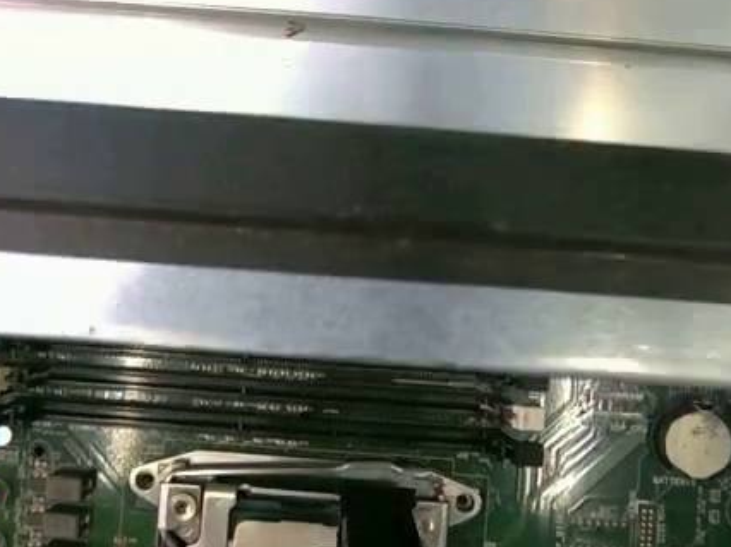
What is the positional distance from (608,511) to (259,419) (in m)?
0.107

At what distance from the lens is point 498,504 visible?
204 mm

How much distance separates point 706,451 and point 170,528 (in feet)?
0.512

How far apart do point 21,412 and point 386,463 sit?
10.6 cm

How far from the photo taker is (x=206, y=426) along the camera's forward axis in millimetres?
198

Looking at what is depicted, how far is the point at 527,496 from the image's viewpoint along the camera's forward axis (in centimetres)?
20.4

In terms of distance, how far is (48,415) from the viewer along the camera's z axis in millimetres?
194

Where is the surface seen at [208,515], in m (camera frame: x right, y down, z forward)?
(-0.044, 0.068, 0.192)

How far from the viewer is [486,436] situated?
202 millimetres

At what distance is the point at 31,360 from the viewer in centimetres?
18.9

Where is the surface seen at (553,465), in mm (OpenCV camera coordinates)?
(55, 57, 205)

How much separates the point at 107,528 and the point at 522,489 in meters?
0.122

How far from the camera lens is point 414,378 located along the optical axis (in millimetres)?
201

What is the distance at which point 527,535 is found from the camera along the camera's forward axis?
0.204 meters

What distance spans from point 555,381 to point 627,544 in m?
0.053

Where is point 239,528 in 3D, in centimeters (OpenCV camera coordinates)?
(-3.6, 7.2, 19.1)

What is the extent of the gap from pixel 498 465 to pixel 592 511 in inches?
1.24

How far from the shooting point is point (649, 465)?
0.207 meters
